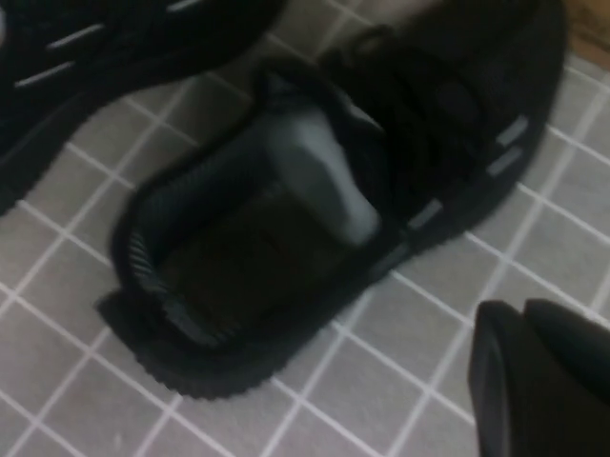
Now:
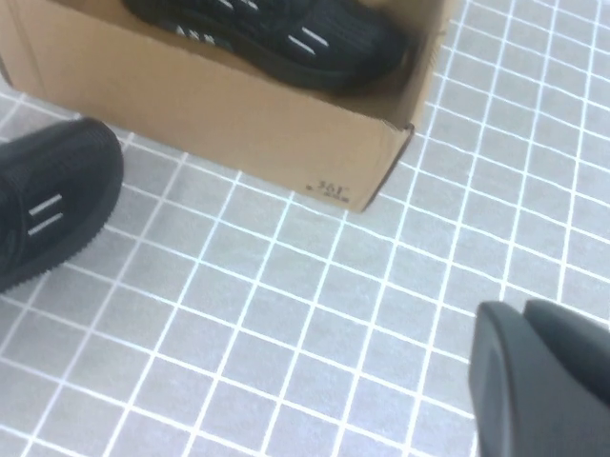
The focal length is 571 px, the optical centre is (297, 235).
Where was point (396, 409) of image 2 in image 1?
out of view
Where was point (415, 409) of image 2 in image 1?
out of view
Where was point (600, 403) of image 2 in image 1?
on the gripper
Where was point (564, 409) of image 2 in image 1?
on the gripper
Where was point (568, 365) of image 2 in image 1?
on the gripper
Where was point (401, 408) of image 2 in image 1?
out of view
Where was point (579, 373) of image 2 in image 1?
on the gripper
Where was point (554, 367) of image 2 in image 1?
on the gripper
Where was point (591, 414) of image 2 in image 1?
on the gripper
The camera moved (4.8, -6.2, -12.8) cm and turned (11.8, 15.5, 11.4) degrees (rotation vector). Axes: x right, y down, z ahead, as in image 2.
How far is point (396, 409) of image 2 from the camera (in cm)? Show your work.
In image 1: out of view, so can't triangulate
Depth ≈ 48.4 cm
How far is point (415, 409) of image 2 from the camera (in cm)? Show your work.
In image 1: out of view, so can't triangulate
Depth ≈ 48.7 cm
